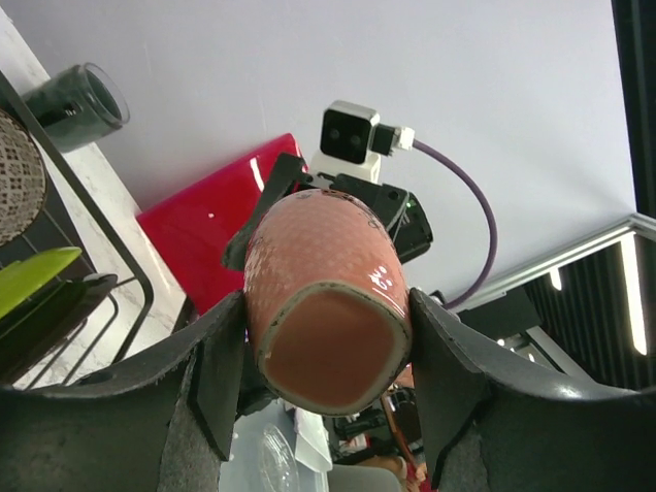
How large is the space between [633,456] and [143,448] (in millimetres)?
64

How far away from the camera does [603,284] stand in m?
3.44

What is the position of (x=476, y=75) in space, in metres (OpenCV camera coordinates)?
(0.282, -0.324, 0.763)

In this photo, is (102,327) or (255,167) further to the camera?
(255,167)

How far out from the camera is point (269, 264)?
0.13 m

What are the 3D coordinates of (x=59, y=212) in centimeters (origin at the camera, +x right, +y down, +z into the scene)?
(-33.3, -4.1, 50.1)

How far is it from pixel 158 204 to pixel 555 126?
2.598 ft

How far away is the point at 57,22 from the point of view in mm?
641

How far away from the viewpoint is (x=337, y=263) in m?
0.12

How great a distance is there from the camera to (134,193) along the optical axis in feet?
2.44

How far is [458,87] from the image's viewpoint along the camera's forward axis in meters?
0.77

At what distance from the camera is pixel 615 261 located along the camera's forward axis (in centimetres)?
323.7

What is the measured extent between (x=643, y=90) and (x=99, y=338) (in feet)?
9.56

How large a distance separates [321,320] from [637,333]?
391.5 centimetres

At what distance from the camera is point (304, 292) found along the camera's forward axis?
111mm

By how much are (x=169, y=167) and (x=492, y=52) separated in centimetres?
63.9

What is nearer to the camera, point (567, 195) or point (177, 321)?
point (177, 321)

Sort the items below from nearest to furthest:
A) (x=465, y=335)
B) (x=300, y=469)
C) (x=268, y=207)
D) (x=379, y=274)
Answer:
(x=465, y=335), (x=379, y=274), (x=268, y=207), (x=300, y=469)

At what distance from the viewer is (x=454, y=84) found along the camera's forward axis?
2.505 ft

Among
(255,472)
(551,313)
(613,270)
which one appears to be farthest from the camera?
(551,313)

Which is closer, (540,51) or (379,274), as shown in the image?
(379,274)

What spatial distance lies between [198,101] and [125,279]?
0.34 metres

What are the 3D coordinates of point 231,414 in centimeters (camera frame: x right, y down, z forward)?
(-2.7, 4.7, 11.2)
